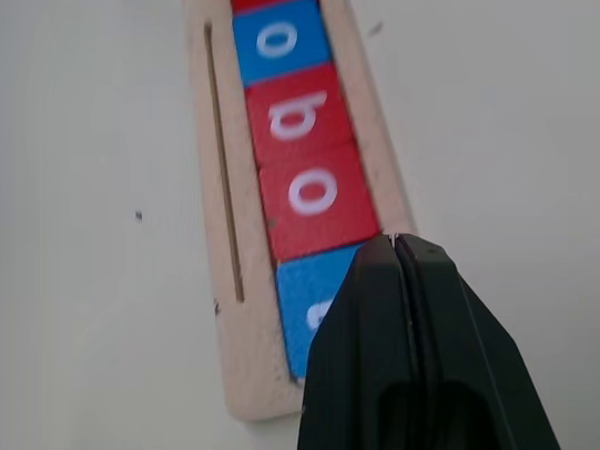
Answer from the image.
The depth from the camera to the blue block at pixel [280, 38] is six inches.
